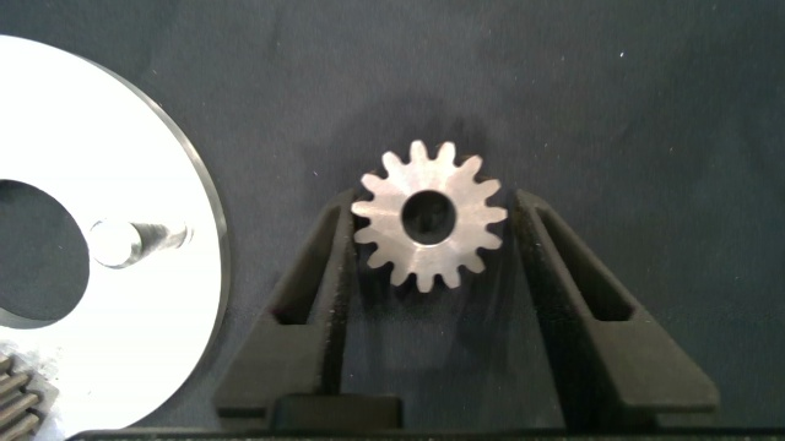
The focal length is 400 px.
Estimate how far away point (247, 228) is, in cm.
13.6
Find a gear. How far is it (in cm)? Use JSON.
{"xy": [429, 213], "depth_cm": 12.9}
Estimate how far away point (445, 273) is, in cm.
11.3
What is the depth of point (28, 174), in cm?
12.6
